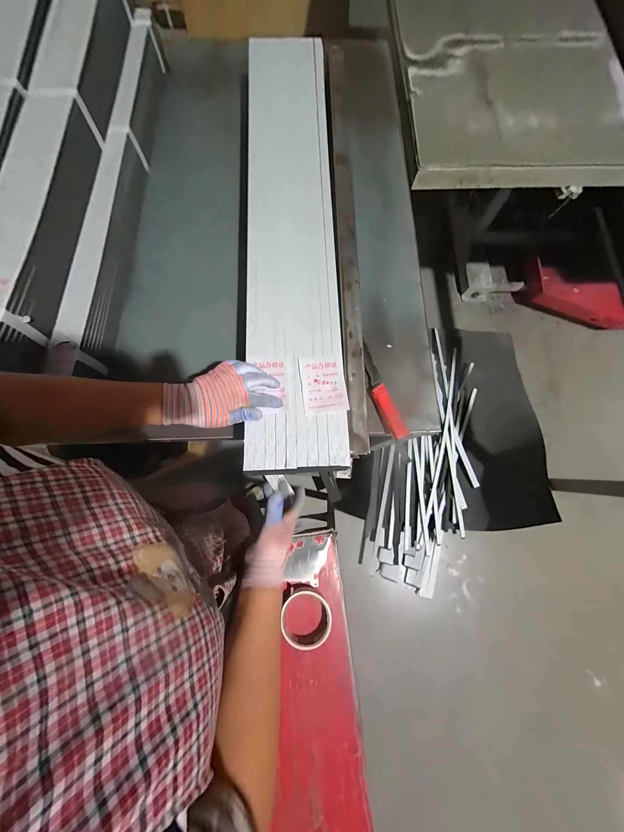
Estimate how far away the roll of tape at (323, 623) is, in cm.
46.9
